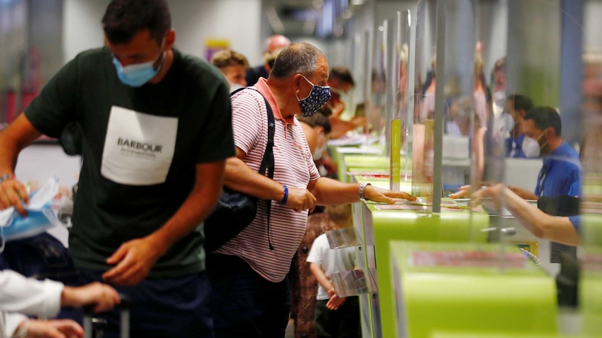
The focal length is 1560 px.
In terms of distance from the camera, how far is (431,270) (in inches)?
149

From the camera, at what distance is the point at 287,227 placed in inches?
223

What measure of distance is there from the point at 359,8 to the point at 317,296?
105 ft

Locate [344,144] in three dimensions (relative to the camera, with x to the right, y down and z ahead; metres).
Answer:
(0.33, -0.19, 12.02)

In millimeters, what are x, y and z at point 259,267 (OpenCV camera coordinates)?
(-149, 352, 5539)

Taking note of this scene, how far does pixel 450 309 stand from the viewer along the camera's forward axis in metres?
3.62

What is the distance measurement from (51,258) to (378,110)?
8.56 m

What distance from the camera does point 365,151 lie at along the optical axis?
10.2 metres

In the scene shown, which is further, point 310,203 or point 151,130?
point 310,203

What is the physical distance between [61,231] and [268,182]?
351 inches

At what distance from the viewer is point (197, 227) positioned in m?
4.18

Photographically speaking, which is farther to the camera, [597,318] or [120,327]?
[120,327]

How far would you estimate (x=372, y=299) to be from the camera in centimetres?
617

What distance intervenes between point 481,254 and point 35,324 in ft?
3.87

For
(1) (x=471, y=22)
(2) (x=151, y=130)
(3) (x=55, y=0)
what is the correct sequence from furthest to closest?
(3) (x=55, y=0) → (1) (x=471, y=22) → (2) (x=151, y=130)

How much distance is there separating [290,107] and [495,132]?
187cm

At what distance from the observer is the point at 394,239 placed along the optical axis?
5004mm

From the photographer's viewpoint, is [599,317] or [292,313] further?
[292,313]

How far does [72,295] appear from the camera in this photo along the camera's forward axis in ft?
11.9

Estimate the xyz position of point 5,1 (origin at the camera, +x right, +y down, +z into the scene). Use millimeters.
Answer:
(-4041, -2297, 21277)

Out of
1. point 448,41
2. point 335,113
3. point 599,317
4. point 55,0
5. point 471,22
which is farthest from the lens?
point 55,0

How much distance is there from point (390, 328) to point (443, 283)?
57.6 inches

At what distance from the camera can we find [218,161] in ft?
12.8
